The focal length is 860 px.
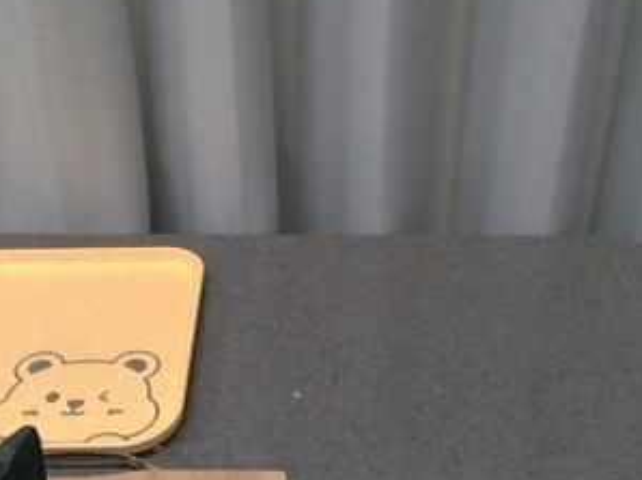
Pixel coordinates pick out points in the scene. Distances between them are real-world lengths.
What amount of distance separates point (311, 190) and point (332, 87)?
100mm

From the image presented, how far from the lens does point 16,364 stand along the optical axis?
1.883 ft

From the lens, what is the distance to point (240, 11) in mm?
647

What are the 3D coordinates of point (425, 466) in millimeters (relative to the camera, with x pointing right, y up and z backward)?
(60, -130, -492)

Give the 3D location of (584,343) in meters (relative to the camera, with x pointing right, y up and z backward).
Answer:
(0.184, -0.072, -0.599)

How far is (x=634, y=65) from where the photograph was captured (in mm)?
707

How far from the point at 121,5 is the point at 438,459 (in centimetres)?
41.0

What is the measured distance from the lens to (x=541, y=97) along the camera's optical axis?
0.687 metres

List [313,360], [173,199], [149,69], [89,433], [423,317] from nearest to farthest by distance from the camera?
[89,433] < [313,360] < [423,317] < [149,69] < [173,199]

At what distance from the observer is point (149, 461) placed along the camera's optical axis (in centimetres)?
49.4

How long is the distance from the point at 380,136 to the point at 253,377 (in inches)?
9.39

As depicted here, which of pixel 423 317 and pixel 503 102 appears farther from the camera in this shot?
pixel 503 102

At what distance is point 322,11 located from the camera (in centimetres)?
67.7

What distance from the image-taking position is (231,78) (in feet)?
2.200

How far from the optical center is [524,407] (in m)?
0.537

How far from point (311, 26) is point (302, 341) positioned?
0.839ft

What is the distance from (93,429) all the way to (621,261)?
1.432ft

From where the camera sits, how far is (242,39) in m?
0.658

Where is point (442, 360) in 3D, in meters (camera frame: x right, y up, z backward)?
(0.082, -0.082, -0.580)

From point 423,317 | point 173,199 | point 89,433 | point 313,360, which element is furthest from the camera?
point 173,199

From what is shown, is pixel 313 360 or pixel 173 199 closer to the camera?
pixel 313 360

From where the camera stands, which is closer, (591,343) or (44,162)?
(591,343)
